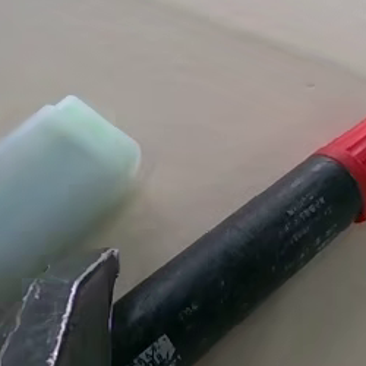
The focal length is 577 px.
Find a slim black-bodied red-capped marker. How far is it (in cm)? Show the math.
Pixel: (253, 243)
Endpoints: (221, 223), (275, 288)
Size in pixels = sqrt((275 - 221)**2 + (288 - 223)**2) = 85 px
Actual size ~ 1.7 cm
Distance = focal length * actual size / size in pixels = 577 * 1.7 / 85 = 11.5 cm
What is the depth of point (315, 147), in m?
0.137
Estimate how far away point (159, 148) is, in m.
0.131
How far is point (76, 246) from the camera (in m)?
0.118
